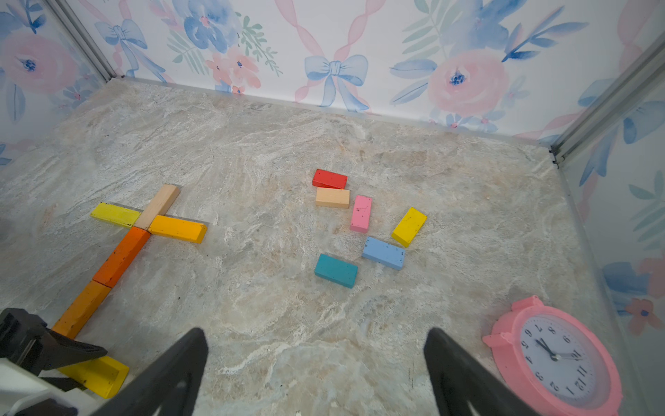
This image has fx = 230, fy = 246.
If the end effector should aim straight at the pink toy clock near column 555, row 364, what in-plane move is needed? Right: 279 mm and down: 188 mm
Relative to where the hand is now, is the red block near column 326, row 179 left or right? Right
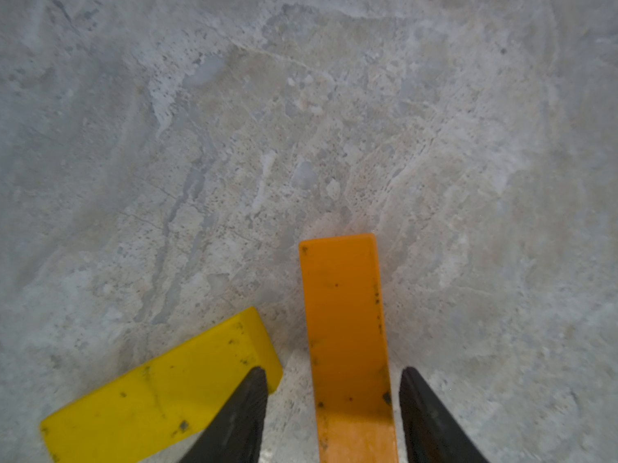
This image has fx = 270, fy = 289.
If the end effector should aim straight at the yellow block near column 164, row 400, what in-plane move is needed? Left: 63 mm and down: 13 mm
